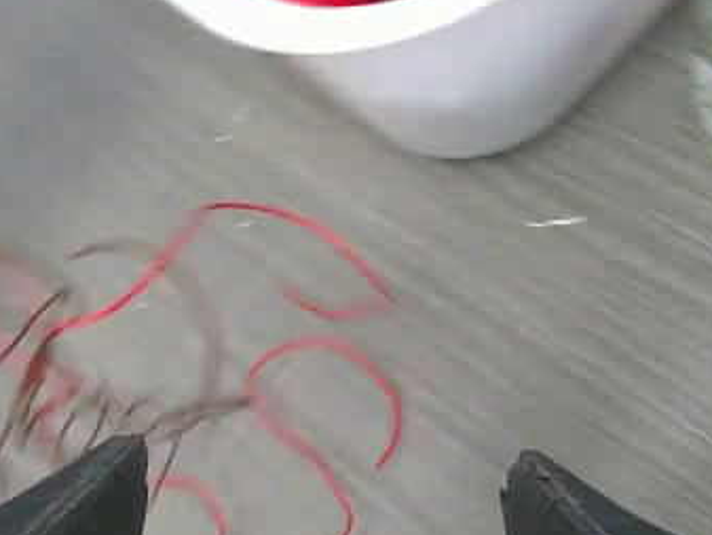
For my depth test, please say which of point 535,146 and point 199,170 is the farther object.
Point 199,170.

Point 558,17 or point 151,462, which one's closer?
Point 558,17.

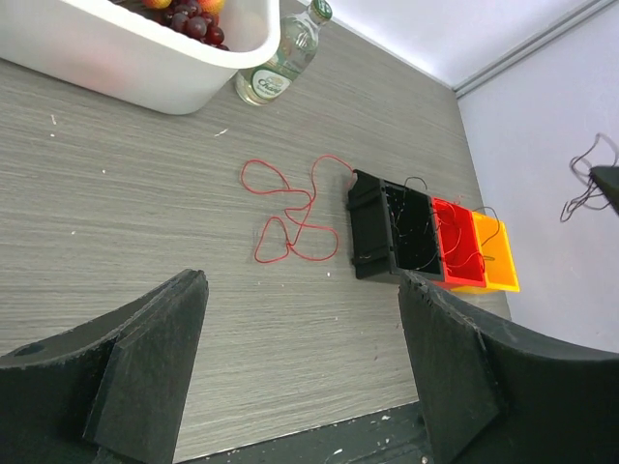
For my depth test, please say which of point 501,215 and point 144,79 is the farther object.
Point 501,215.

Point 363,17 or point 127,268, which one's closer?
Point 127,268.

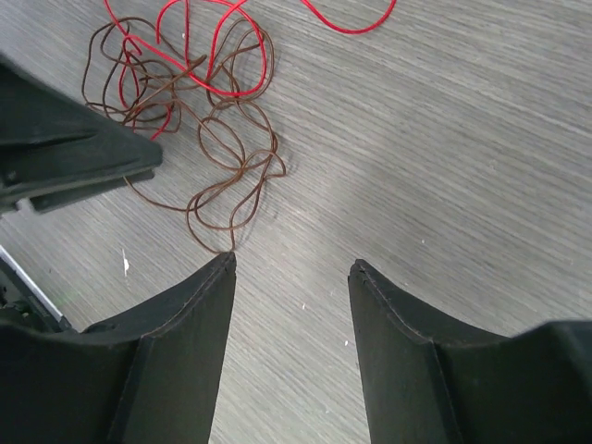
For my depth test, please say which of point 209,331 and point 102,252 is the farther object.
Point 102,252.

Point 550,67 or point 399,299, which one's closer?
Point 399,299.

